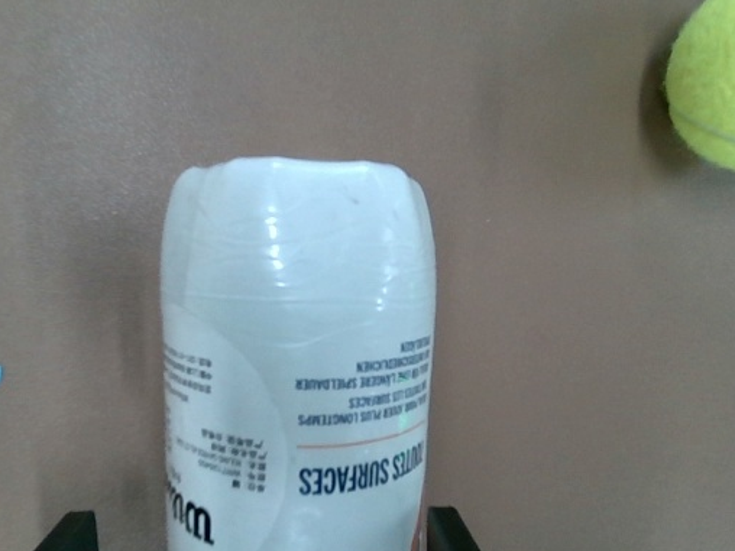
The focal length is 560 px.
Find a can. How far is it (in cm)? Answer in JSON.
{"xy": [294, 428], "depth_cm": 12.6}
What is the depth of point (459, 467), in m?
0.214
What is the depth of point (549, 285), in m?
0.210
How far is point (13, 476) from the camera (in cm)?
18.6
